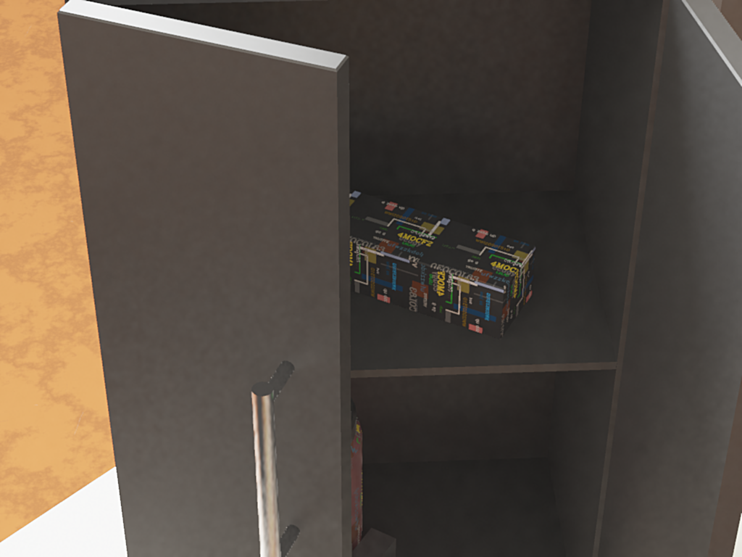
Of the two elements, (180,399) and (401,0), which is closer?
(180,399)

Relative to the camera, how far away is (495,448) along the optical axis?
121.0 centimetres

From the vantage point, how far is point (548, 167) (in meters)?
1.057

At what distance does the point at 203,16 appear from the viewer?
97.7cm

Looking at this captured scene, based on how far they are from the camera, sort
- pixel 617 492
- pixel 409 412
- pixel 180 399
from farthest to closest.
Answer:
pixel 409 412
pixel 617 492
pixel 180 399

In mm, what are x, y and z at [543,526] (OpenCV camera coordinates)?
(121, 174, 1164)

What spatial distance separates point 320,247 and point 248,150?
0.059 metres

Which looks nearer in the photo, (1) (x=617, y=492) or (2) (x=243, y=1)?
(2) (x=243, y=1)

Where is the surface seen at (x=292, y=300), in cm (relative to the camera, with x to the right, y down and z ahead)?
(-3.9, 1.1, 81.9)

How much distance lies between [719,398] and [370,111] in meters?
0.328

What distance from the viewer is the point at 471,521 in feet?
3.831

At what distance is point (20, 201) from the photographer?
2.570 m

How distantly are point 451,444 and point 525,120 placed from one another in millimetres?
281

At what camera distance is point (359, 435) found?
42.93 inches

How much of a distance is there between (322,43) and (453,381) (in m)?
0.289

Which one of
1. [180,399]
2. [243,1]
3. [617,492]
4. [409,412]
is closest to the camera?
[243,1]

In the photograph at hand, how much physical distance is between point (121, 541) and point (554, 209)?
38.4cm

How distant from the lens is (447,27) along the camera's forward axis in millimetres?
990

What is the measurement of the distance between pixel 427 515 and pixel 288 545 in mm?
276

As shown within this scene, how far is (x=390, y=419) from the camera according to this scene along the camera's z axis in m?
1.186

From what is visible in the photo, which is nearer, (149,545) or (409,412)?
(149,545)

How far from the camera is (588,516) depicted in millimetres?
1047

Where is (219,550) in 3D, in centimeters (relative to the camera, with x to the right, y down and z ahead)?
(-8.8, 15.7, 95.9)
